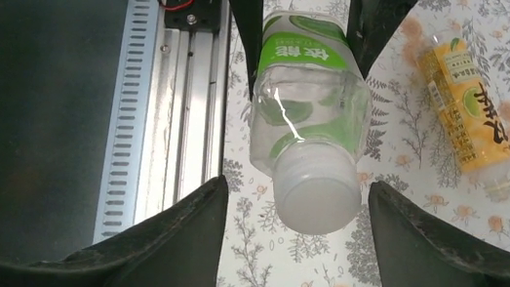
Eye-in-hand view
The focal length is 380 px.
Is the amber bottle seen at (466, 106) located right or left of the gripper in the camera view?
Right
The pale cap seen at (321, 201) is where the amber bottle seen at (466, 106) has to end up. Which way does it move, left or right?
Left
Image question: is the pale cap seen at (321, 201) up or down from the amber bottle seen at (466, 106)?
Down
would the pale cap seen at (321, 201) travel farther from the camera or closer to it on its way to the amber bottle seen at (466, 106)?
Farther
